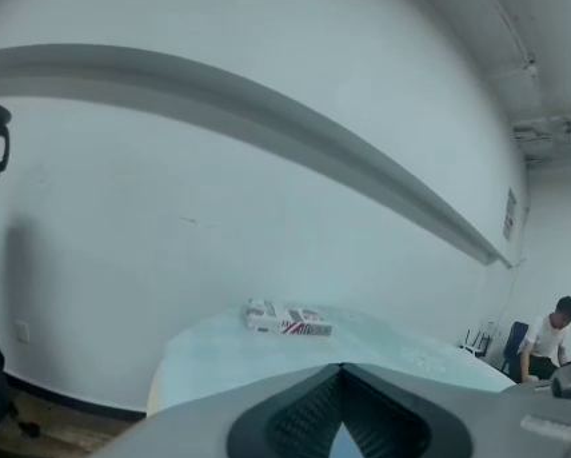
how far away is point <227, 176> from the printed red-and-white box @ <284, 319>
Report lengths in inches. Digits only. 22.2
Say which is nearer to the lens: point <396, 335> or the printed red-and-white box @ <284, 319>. printed red-and-white box @ <284, 319>
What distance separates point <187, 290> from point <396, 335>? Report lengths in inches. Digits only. 33.1
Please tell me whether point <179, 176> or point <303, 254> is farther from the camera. point <303, 254>
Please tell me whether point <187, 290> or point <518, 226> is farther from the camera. point <518, 226>
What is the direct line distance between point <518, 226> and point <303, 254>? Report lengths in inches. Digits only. 114.1
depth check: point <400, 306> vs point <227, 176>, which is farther point <400, 306>
